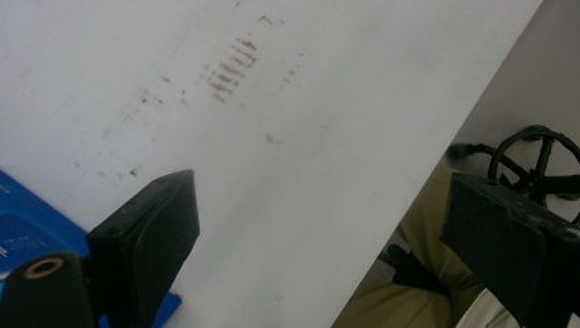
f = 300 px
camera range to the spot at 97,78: 31.0 cm.
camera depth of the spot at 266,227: 30.6 cm.
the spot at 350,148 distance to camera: 31.6 cm.
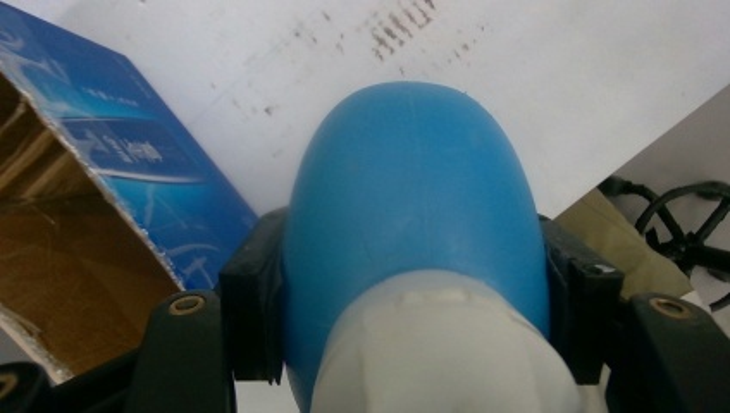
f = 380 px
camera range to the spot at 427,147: 8.5 cm.
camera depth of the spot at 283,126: 36.1 cm.
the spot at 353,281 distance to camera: 7.3 cm.
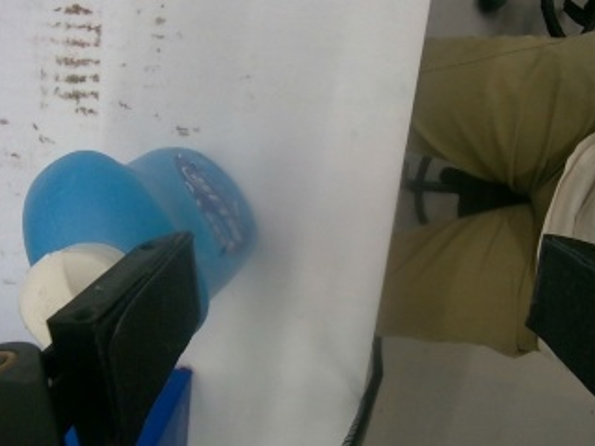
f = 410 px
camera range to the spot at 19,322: 32.4 cm.
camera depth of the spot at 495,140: 43.3 cm.
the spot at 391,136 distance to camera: 29.6 cm.
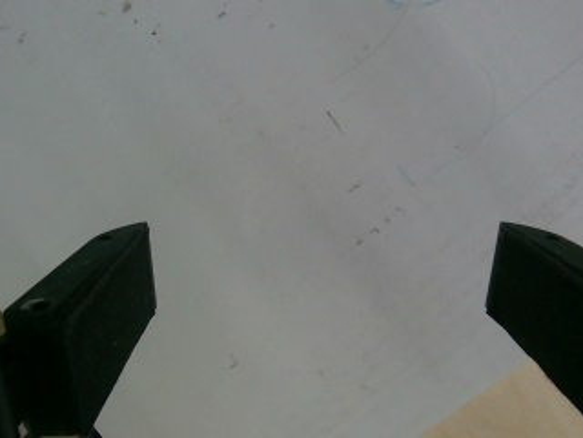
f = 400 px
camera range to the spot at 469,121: 22.6 cm.
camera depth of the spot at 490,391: 24.6 cm.
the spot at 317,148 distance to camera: 23.0 cm.
